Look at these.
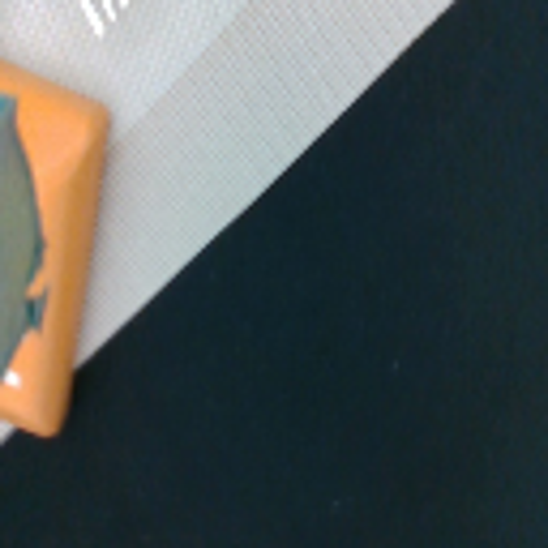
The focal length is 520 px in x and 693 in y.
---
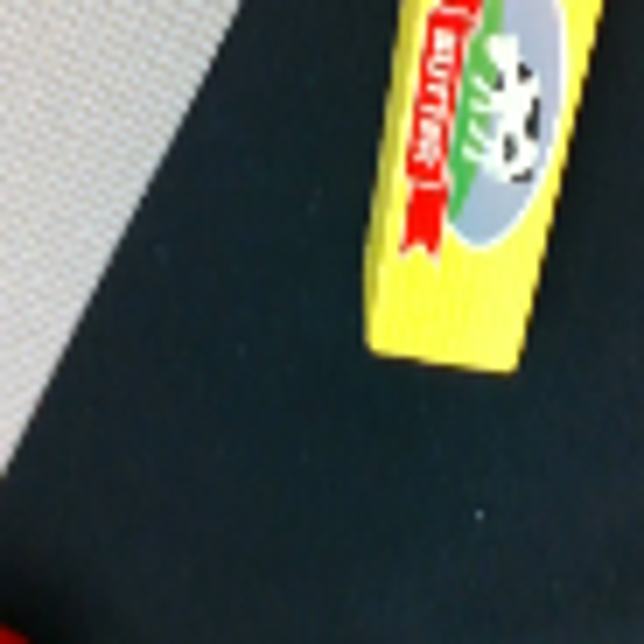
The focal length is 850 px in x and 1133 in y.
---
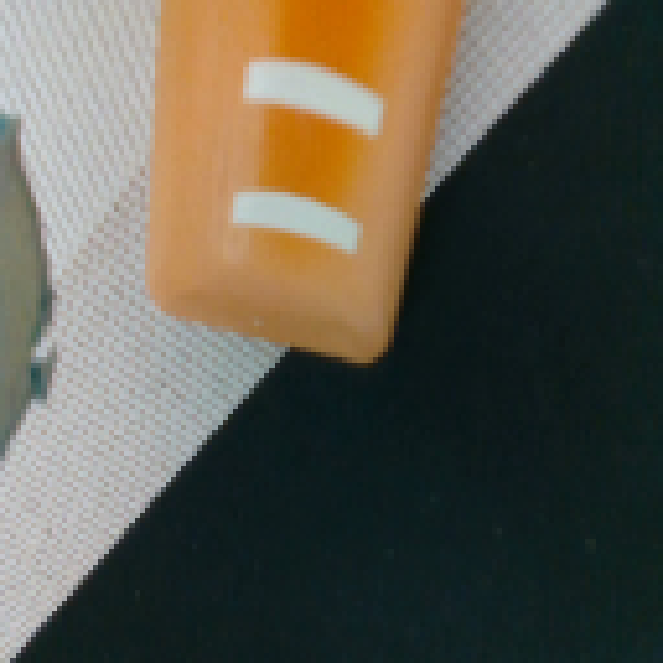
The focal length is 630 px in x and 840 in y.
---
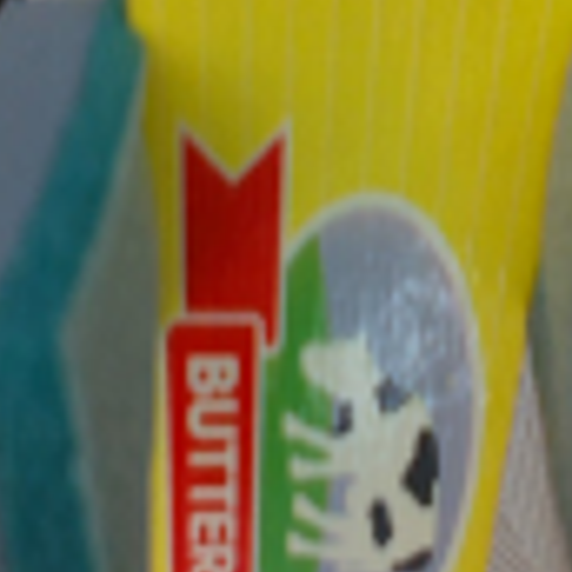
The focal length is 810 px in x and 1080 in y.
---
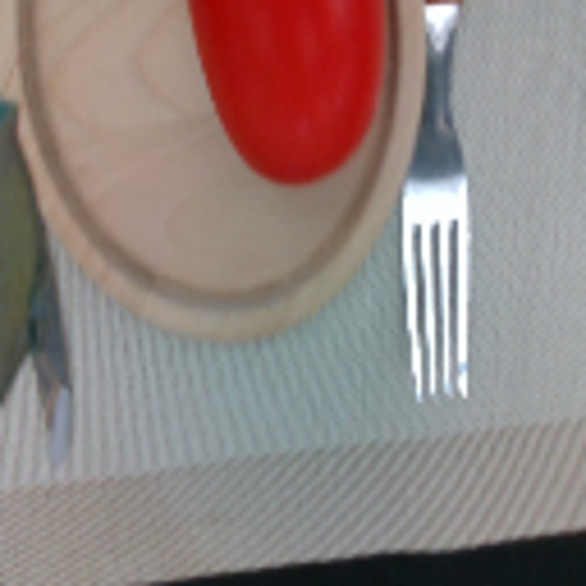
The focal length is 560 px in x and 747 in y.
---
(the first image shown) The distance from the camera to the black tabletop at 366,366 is 19.7 cm.
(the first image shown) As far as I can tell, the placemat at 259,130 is 17.6 cm from the camera.
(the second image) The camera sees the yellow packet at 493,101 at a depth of 16.6 cm.
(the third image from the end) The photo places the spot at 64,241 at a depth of 14.3 cm.
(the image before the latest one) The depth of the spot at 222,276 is 8.2 cm.
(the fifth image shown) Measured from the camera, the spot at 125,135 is 15.4 cm away.
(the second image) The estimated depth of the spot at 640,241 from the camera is 19.5 cm.
